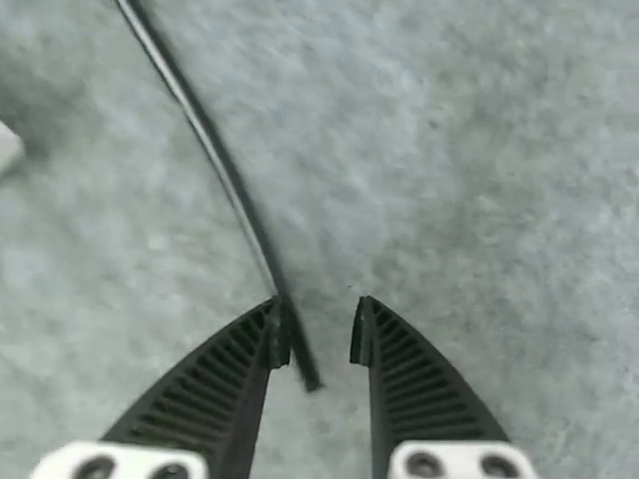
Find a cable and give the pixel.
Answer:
[205, 145]

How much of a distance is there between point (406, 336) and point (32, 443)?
10.9 centimetres

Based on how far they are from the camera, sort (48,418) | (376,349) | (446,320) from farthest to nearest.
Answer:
(446,320), (48,418), (376,349)

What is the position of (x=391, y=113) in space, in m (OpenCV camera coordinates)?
(0.020, -0.040, 0.144)

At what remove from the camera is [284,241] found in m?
0.14

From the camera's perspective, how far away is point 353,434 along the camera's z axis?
14.9 cm

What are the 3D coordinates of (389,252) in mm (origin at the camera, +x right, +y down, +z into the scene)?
(20, 4, 147)

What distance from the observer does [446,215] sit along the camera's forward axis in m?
0.15

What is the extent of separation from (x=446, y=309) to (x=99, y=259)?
0.11 metres

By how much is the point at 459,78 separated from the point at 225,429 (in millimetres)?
126

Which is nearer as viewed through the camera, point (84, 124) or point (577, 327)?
point (84, 124)

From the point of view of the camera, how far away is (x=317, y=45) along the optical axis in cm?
13.7

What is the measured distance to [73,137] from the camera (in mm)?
123

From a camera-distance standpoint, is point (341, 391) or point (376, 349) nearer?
point (376, 349)

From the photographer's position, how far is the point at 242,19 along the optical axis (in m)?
0.13

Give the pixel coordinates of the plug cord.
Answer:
(221,168)

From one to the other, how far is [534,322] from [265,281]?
0.319 ft

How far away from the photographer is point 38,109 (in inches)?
4.76

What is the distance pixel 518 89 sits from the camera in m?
0.15
